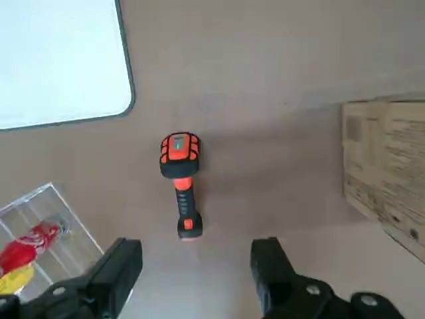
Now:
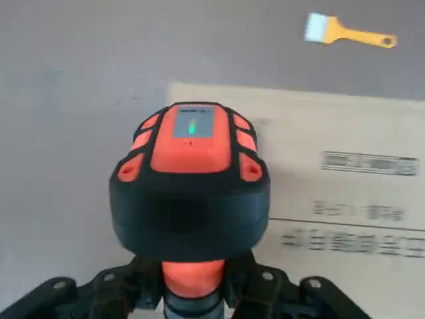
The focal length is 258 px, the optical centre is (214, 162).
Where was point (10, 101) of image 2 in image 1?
[172, 130]
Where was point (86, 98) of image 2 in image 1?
[240, 114]
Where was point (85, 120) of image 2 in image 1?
[241, 133]
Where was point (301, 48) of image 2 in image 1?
out of view
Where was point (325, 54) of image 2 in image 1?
out of view
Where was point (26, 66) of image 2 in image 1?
[183, 97]
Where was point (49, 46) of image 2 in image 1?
[200, 74]
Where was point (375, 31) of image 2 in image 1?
out of view
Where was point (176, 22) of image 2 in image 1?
[314, 29]
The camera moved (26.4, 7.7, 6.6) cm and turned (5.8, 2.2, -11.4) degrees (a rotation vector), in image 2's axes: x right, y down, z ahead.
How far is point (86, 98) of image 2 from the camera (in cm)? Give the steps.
In image 1: (240, 114)
Lens distortion: small
With the camera's turn undone = (240, 114) rotated by (-5.8, -2.2, 11.4) degrees = (236, 146)
Shift in x = 236 - 86 = 150 px
Pixels from centre = 236 - 214 = 22 px
Depth = (focal length * move right - pixels from centre * move ahead) / shift = (258 * 26.4 - 22 * 6.6) / 150 = (6811.2 - 145.2) / 150 = 6666 / 150 = 44.4 cm
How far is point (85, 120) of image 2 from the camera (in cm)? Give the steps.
In image 1: (241, 133)
Lens distortion: small
With the camera's turn undone = (241, 133) rotated by (-5.8, -2.2, 11.4) degrees = (234, 164)
Shift in x = 234 - 85 = 149 px
Pixels from centre = 234 - 214 = 20 px
Depth = (focal length * move right - pixels from centre * move ahead) / shift = (258 * 26.4 - 20 * 6.6) / 149 = (6811.2 - 132) / 149 = 6679.2 / 149 = 44.8 cm
